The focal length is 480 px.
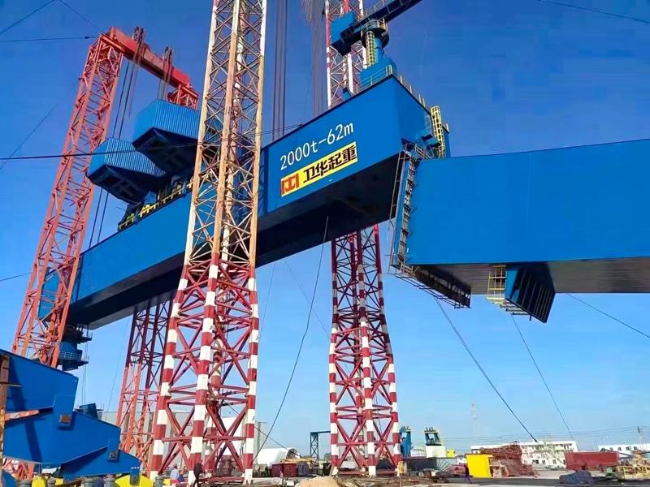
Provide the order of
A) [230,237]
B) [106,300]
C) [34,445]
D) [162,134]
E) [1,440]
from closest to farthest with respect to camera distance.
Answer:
[1,440] < [34,445] < [230,237] < [162,134] < [106,300]

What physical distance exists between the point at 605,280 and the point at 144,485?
20966 millimetres

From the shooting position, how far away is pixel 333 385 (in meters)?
31.2

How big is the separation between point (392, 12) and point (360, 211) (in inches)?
498

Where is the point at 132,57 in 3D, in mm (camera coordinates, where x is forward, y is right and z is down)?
(47594, -18872, -18313)

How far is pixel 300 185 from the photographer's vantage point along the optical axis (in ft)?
88.6

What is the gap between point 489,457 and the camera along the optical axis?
138 feet

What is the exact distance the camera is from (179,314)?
25.6m

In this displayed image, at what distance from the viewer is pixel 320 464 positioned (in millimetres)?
44750

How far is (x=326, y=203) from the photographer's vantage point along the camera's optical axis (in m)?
27.4

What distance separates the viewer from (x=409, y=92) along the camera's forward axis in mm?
24828

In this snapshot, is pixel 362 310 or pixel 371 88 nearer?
pixel 371 88

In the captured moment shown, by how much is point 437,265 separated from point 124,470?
15.1 m

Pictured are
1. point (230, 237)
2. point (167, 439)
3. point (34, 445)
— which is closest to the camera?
point (34, 445)

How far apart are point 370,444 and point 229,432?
30.0 feet

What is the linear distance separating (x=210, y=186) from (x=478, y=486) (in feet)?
72.8

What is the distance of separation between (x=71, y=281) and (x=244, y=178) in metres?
22.3

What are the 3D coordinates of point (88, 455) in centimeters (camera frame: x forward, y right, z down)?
(1708, -835, 749)

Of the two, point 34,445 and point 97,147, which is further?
point 97,147

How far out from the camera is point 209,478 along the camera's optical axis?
23297 mm

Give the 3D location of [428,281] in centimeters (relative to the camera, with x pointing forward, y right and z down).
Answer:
(2297, 491, 179)

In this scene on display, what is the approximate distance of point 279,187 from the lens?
28.4 meters

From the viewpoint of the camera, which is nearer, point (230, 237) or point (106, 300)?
point (230, 237)
